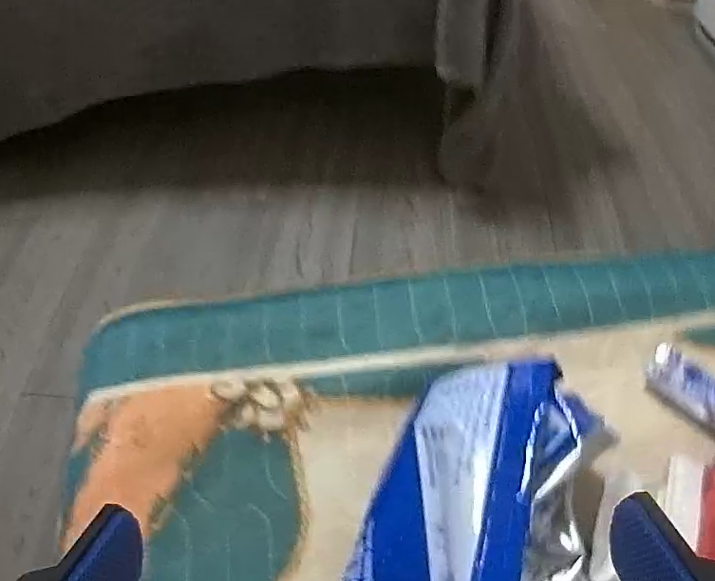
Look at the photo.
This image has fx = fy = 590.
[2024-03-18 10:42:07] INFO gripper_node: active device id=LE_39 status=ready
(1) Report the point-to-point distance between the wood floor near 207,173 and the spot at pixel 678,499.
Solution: approx 73.1 centimeters
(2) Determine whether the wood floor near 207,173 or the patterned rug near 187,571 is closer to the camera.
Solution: The patterned rug is the nearer one.
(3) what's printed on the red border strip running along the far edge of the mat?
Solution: the border strip along the far edge is teal, not red, and it just has thin pale lines across it.
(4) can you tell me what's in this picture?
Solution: a crumpled shiny packet and a few other small items sit on a patterned surface, with a grey wood-look floor and some draped dark fabric behind it.
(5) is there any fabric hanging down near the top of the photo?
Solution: yes, dark grey fabric hangs down at the top.
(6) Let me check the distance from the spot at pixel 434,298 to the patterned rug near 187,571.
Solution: Roughly 18.3 centimeters in a straight line.
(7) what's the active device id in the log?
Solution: the active device id is LE_39.
